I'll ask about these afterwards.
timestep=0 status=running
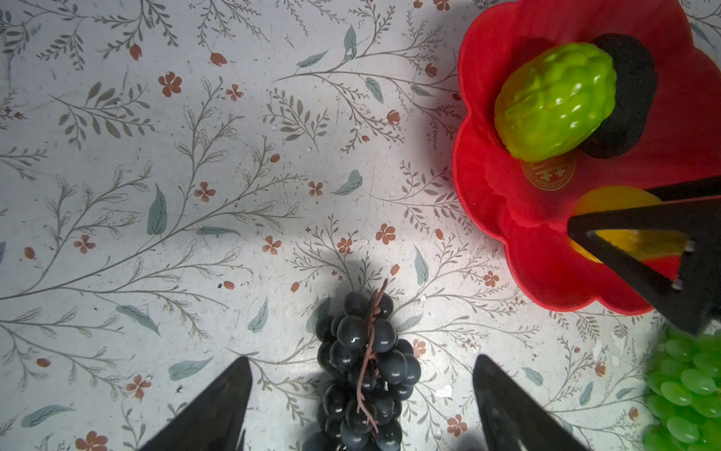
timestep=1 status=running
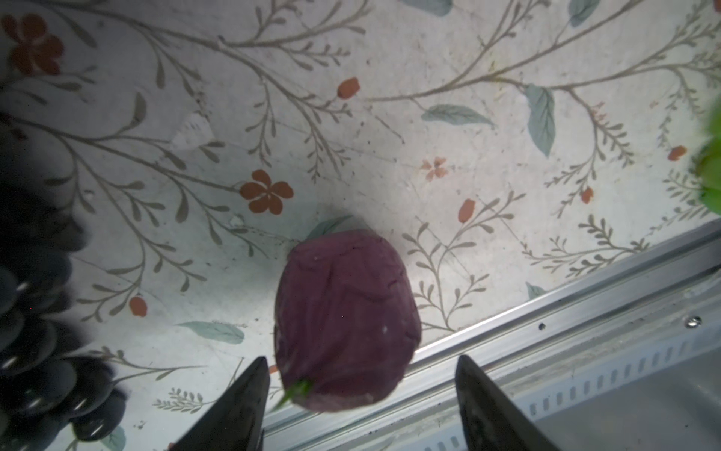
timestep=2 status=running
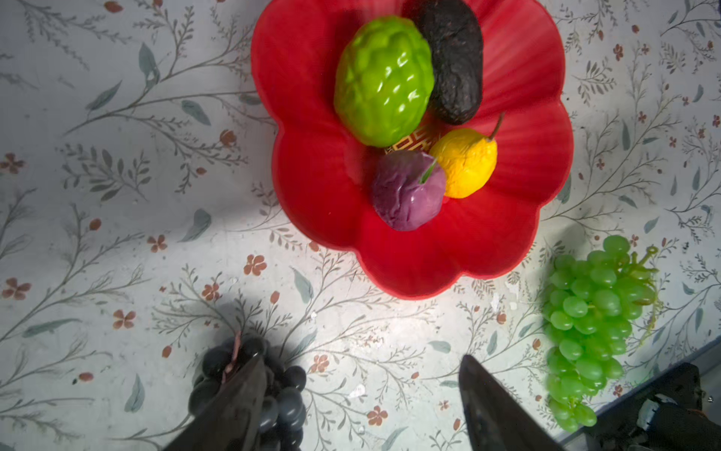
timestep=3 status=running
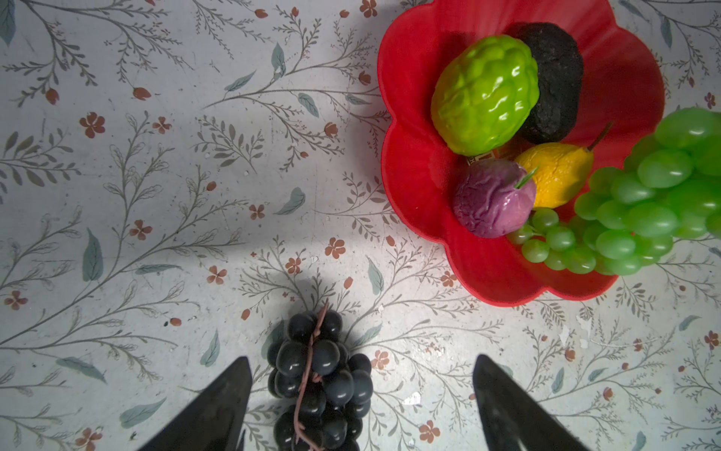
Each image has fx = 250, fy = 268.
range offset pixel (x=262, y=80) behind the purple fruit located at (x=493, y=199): 2.7 centimeters
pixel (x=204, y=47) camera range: 20.0 centimeters
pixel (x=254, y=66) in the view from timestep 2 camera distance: 14.9 centimeters
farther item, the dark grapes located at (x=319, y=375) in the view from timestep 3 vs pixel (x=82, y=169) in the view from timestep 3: Pixel (x=82, y=169) in the view from timestep 3
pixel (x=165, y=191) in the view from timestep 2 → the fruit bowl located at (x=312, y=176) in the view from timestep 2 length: 10.8 centimeters
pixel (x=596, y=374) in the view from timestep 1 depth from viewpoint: 19.0 centimeters
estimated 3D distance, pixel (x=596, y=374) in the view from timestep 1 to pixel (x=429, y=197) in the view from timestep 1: 20.3 centimeters
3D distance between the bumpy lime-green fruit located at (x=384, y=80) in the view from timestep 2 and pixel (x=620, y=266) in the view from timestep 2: 27.1 centimeters
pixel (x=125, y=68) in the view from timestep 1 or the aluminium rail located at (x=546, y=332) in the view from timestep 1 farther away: The aluminium rail located at (x=546, y=332) in the view from timestep 1
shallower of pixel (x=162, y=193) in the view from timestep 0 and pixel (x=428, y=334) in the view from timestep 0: Pixel (x=162, y=193) in the view from timestep 0
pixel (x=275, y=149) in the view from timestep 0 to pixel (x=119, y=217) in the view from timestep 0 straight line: 12.0 centimeters
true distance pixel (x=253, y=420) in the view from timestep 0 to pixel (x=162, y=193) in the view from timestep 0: 17.6 centimeters
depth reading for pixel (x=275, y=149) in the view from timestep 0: 20.1 centimeters
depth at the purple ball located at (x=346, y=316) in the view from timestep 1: 7.0 centimeters
